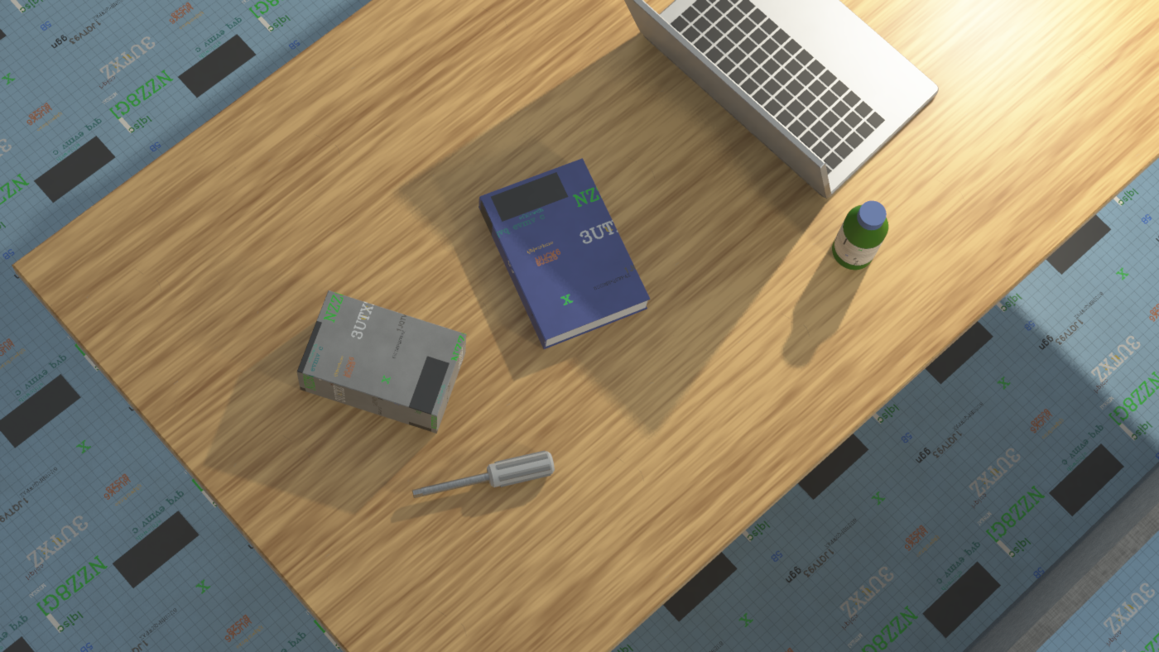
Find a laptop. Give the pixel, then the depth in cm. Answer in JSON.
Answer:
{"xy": [794, 77], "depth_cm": 228.6}

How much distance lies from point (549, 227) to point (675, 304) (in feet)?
0.547

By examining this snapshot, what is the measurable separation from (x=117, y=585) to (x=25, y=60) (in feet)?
2.700

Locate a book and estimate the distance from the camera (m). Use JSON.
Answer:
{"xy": [563, 253], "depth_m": 2.167}

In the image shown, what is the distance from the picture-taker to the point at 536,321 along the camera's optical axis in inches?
84.22

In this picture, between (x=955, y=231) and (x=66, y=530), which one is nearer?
(x=955, y=231)

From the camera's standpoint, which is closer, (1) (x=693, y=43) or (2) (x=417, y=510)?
(2) (x=417, y=510)

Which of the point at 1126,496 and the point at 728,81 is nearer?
the point at 728,81

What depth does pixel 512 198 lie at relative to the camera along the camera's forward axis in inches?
86.04

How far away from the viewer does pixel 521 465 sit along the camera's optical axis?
2.082 m

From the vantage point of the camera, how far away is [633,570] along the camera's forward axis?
2.078 meters

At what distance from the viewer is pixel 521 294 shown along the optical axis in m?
2.160

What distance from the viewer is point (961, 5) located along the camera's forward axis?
2.351 metres

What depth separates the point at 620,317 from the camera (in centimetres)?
217.6

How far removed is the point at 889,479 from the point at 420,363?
94.8 centimetres

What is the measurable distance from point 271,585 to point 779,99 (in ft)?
3.227

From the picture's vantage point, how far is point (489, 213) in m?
2.177

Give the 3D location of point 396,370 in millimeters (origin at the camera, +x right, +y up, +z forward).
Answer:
(-196, -47, 2071)

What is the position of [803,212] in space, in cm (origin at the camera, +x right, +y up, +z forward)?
(25.9, 13.2, 223.9)
